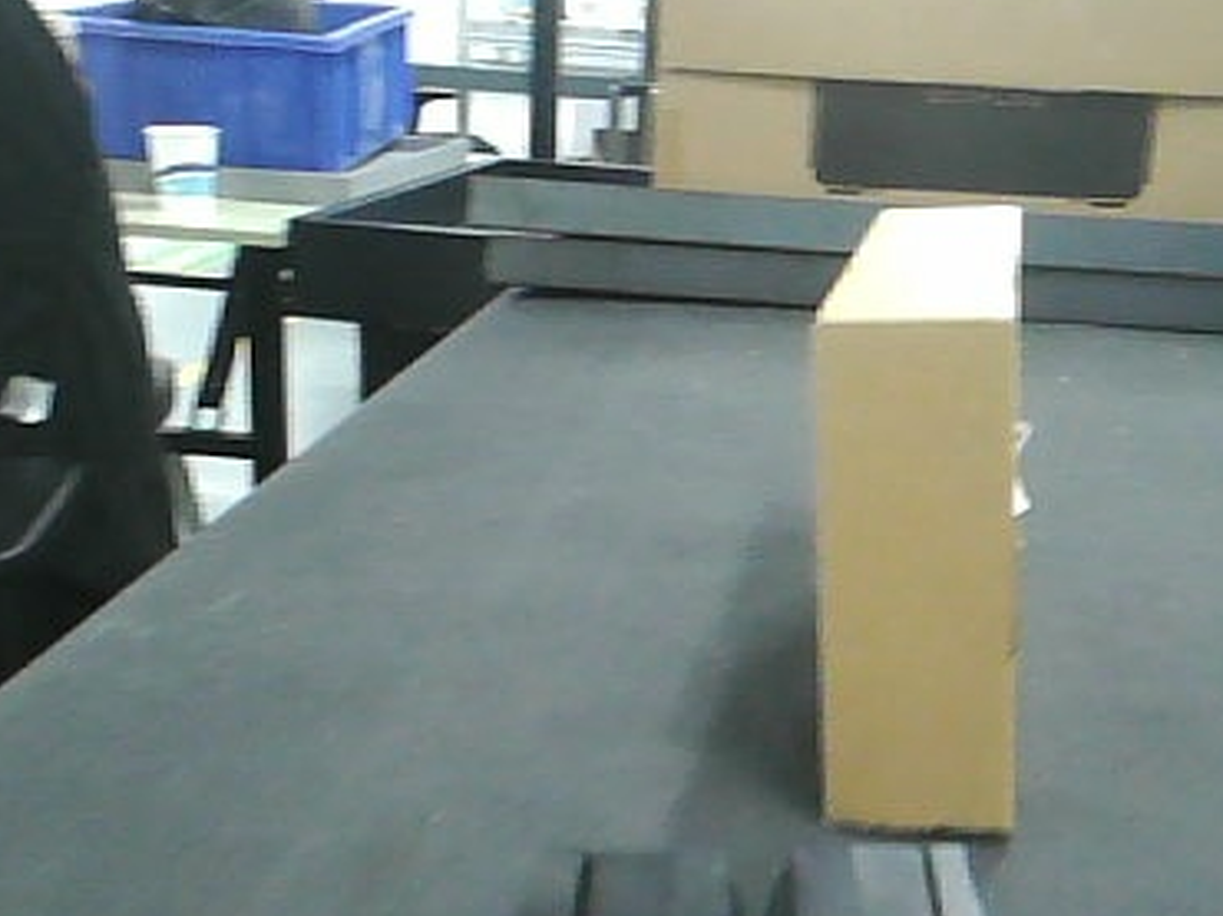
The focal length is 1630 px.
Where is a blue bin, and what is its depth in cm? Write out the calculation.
Pixel: (295, 100)
Edges: (242, 31), (242, 163)
Size in the image = 163 - 31 = 132 px
Real size: about 14.3 cm
Depth = focal length * real size / size in the image = 1630 * 14.3 / 132 = 176.6 cm
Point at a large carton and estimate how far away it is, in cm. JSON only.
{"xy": [877, 41], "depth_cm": 115.9}
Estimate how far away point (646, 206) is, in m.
1.171
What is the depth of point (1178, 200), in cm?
119.3
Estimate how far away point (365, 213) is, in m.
1.728
